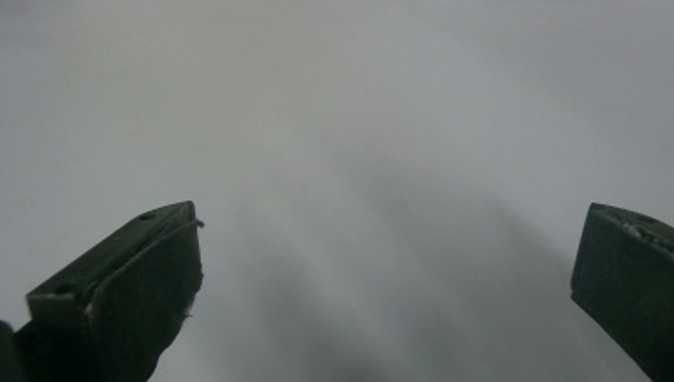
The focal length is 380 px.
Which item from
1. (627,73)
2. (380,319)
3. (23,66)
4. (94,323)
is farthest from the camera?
(23,66)

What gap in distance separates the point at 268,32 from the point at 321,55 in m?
0.037

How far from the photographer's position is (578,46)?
0.636 feet

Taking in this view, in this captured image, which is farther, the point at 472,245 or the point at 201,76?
the point at 201,76

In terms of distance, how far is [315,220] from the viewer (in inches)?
6.12

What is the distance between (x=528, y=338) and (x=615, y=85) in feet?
0.435

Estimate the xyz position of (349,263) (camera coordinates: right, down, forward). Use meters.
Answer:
(0.005, 0.027, 0.145)

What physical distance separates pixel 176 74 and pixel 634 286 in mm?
211

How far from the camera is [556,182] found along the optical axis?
15.5 cm

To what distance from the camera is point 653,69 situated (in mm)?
182

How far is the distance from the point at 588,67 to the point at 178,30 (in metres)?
0.222

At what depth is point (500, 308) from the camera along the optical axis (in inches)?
5.20

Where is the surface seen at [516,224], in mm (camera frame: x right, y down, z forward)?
(70, 13, 147)

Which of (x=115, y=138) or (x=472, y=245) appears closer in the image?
(x=472, y=245)

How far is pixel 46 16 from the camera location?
0.240 meters

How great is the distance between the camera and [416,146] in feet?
0.557

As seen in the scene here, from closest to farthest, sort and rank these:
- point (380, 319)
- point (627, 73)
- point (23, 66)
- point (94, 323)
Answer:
point (94, 323), point (380, 319), point (627, 73), point (23, 66)

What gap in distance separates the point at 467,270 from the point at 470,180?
0.040m

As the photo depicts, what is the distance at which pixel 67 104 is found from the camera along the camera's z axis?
0.655ft

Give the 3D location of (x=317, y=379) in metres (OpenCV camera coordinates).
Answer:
(-0.006, 0.062, 0.126)

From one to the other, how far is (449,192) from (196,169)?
0.111 metres

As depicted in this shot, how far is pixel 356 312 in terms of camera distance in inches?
5.35

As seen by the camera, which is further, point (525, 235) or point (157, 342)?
point (525, 235)
